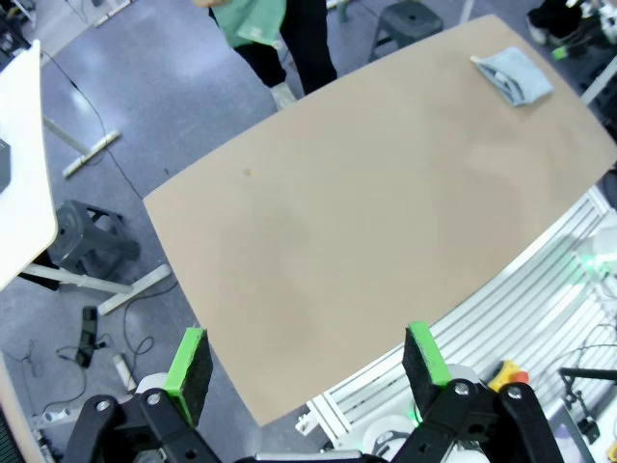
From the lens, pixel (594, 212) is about 0.798 m away.
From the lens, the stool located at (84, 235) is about 1.355 m away.
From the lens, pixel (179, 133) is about 1.889 m away.
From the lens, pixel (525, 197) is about 0.702 m away.
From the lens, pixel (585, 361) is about 0.705 m away.
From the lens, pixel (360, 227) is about 0.728 m away.
